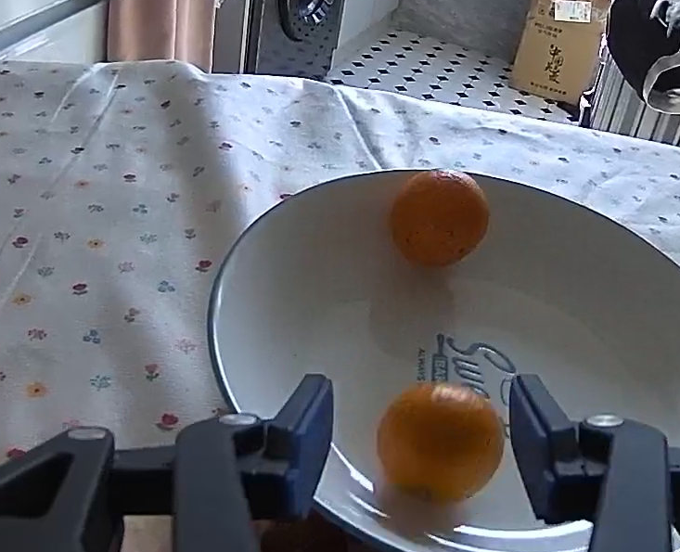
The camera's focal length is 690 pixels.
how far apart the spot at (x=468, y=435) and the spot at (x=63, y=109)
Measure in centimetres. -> 32.6 cm.
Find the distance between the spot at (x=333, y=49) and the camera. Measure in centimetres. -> 214.2 cm.
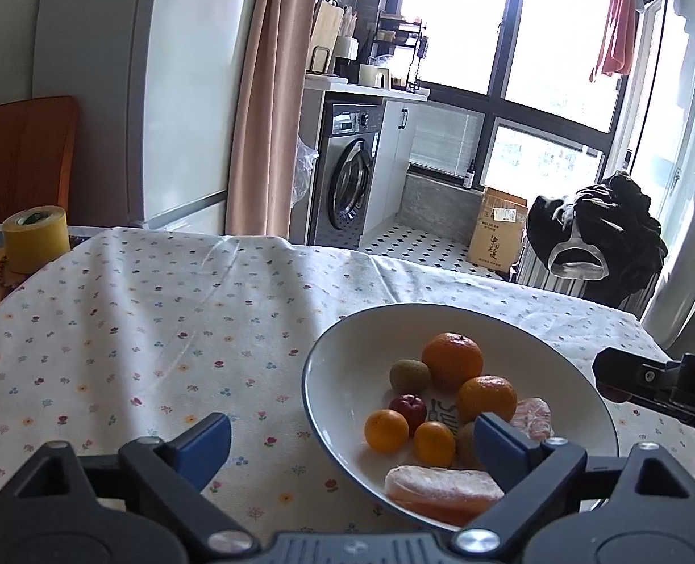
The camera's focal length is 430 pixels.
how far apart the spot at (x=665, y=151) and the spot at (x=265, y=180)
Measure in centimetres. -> 168.9 cm.
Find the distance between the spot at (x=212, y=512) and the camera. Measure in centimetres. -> 6.4 cm.
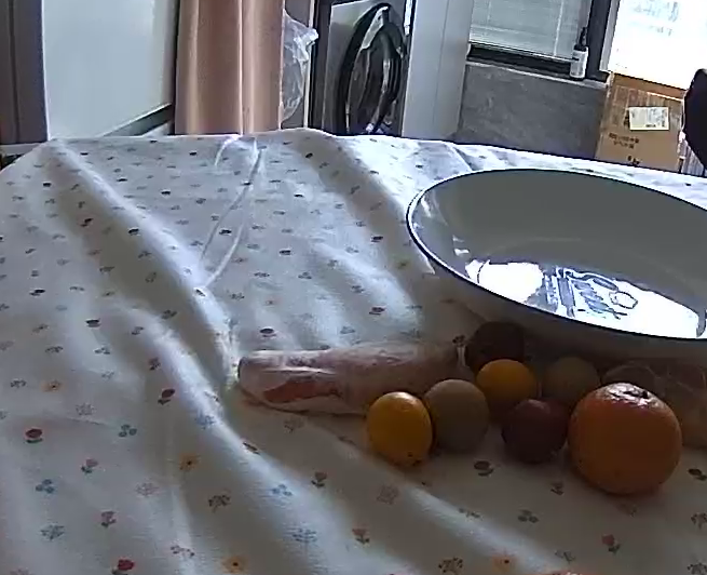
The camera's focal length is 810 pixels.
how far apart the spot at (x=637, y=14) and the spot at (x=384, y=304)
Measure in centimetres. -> 277.4 cm.
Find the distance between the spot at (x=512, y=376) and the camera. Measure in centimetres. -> 31.3 cm.
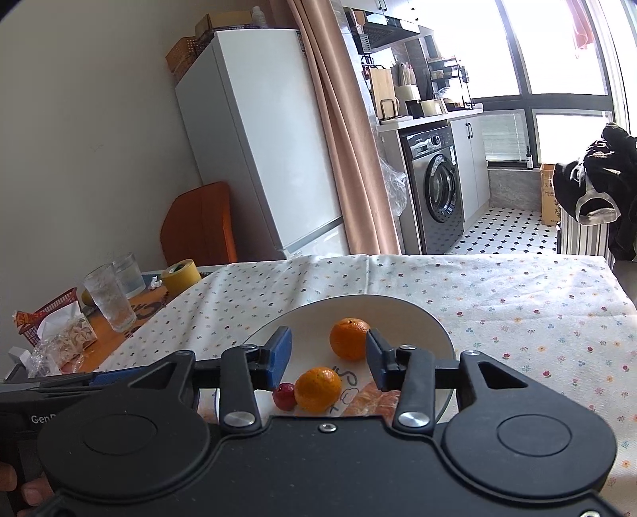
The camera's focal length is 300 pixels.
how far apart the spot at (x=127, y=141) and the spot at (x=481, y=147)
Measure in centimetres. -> 254.0 cm.
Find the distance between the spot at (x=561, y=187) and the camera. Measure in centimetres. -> 78.0 cm.
